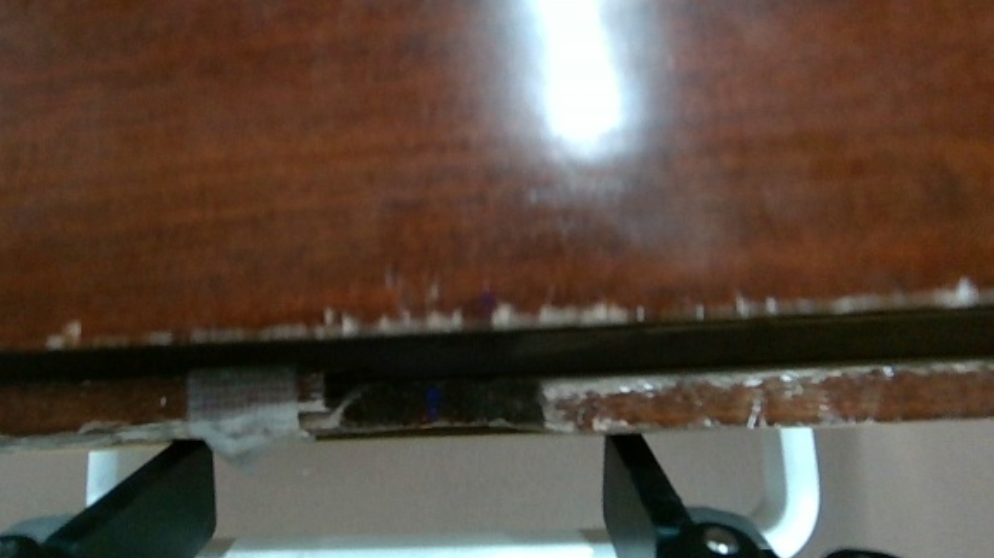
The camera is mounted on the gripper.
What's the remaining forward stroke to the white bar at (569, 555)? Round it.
4 centimeters.
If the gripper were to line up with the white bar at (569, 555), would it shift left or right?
Right.
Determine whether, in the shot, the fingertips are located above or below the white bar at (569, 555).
Above.
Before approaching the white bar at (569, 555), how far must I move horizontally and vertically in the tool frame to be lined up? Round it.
Right: 5 centimeters and down: 5 centimeters.
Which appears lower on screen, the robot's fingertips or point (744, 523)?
Point (744, 523).
